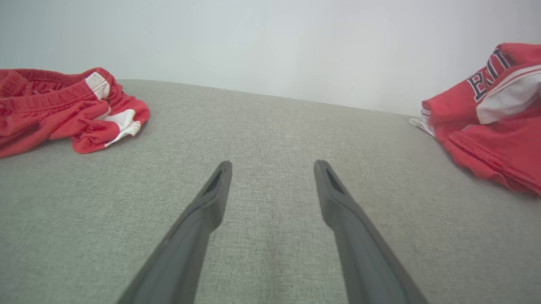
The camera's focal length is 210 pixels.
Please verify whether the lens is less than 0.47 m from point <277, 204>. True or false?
true

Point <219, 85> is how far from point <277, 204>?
approximately 0.495 m

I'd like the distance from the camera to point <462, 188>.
approximately 0.256 m

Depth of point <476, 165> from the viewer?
approximately 0.278 m

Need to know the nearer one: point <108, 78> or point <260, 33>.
point <108, 78>

